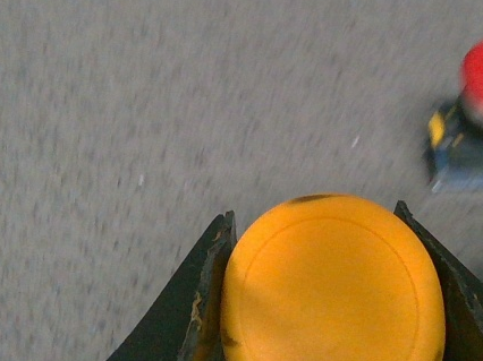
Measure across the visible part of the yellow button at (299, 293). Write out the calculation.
True size ≈ 3.6 cm
Edges: (222, 293), (440, 293)
Apparent size = 440 - 222 = 218 px
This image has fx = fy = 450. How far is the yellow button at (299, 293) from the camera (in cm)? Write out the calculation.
Distance = focal length * true size / apparent size = 450 * 3.6 / 218 = 7.4 cm
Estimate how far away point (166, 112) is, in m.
0.257
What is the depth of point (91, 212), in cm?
22.8
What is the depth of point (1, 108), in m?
0.270
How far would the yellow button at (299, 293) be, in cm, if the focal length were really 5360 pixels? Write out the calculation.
Distance = focal length * true size / apparent size = 5360 * 3.6 / 218 = 88.5 cm
